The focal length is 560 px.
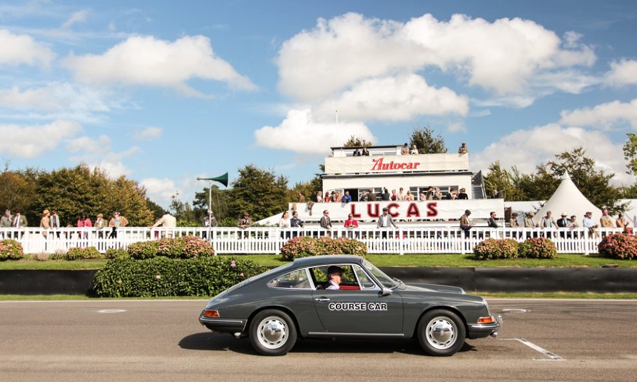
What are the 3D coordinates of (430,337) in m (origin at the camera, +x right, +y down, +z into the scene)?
(1.61, 2.10, 7.97)

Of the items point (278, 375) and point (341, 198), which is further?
point (341, 198)

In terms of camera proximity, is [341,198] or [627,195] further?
[627,195]

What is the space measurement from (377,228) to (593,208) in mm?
15814

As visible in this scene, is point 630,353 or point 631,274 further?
point 631,274

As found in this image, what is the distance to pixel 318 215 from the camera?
29.6 meters

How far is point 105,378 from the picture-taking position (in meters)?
7.01

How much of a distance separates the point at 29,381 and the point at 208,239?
1574 centimetres

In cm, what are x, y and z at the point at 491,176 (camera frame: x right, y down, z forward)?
(2158, -185, 6950)

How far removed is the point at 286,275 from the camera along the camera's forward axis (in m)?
8.39

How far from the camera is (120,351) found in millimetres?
8594

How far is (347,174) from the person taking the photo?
3231 cm

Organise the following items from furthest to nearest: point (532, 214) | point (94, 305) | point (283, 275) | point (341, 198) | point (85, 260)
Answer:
point (532, 214)
point (341, 198)
point (85, 260)
point (94, 305)
point (283, 275)

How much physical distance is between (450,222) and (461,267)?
11.0m

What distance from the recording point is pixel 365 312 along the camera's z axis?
8.00m

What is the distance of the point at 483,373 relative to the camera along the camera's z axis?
7051 millimetres

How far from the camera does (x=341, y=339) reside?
8266mm

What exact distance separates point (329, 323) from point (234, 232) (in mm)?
16436

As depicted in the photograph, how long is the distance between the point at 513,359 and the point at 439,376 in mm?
1549

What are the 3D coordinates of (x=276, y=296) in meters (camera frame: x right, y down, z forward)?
(-0.62, 1.55, 8.16)

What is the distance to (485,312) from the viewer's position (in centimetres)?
791

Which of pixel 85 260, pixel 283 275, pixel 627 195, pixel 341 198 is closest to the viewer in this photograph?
pixel 283 275

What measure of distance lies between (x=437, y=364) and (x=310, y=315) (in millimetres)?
1889
